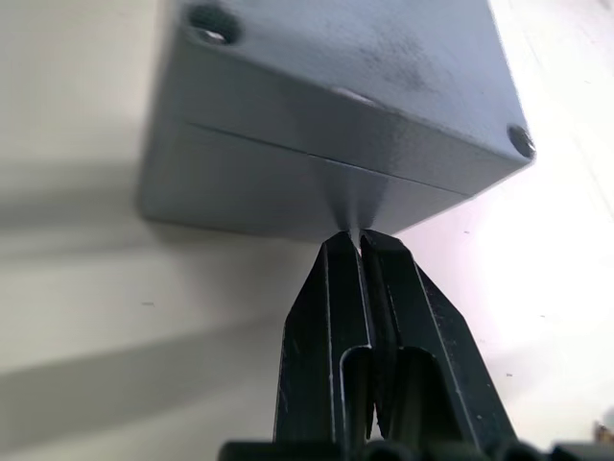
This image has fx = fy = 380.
In camera coordinates, the point at <504, 164> has a depth of 7.9 centimetres.
Given the point at <475, 106> and the point at <298, 240>, the farther one from the lens is the point at <298, 240>.
Relative to the camera, the point at <206, 203> sits at a depth of 8.3 centimetres.
Of the point at <224, 150> and the point at <315, 221>, the one nearer the lens is the point at <224, 150>.
